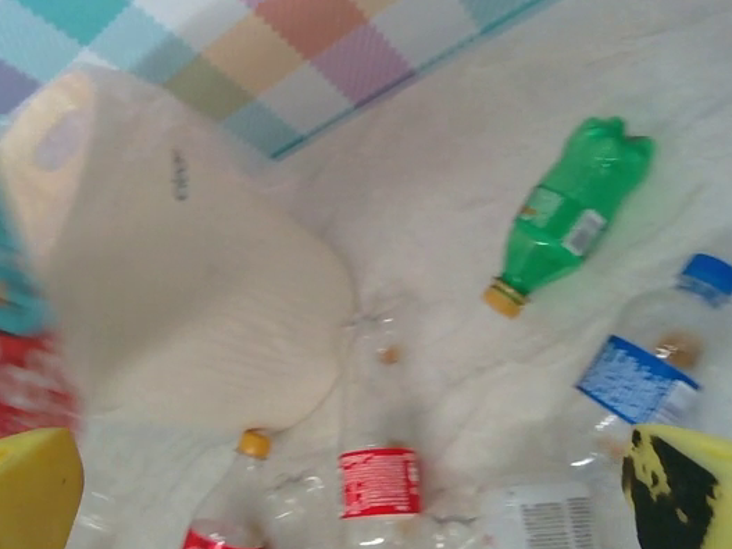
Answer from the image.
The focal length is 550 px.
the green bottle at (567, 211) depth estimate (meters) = 0.381
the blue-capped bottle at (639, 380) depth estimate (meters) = 0.312
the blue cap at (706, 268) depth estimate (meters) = 0.325
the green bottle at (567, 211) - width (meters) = 0.057
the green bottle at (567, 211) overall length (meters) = 0.156
